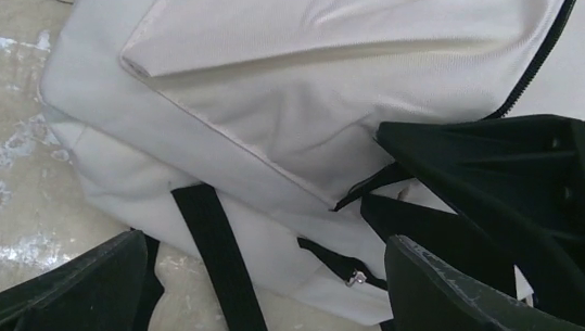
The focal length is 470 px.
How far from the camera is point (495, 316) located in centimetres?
8.1

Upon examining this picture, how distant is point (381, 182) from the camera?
9.71 inches

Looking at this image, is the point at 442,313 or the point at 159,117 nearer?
the point at 442,313

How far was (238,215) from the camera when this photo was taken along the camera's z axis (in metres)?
0.278

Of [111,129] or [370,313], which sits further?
[370,313]

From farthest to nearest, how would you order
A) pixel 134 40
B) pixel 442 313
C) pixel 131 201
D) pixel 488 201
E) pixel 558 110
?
pixel 558 110
pixel 131 201
pixel 134 40
pixel 488 201
pixel 442 313

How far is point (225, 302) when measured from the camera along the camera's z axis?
1.033ft

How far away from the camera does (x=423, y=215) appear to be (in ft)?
0.779

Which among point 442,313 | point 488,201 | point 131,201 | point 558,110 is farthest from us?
point 558,110

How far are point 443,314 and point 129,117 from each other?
0.184 m

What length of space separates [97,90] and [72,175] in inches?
3.75

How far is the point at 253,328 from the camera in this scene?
326 millimetres

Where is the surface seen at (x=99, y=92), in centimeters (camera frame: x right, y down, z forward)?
(-9.3, -3.5, 22.3)

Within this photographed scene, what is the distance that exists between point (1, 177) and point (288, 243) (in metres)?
0.179

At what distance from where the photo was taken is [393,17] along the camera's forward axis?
0.715 ft

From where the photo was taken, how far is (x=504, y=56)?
219 mm

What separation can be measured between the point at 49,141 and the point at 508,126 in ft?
0.846

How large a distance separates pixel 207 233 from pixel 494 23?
19.3 cm

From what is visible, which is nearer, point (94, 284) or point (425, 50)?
point (94, 284)

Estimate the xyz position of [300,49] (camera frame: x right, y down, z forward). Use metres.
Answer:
(0.003, -0.054, 0.219)

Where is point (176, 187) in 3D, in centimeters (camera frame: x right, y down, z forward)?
(-6.6, 1.2, 26.5)

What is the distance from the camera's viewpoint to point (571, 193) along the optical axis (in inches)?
6.79
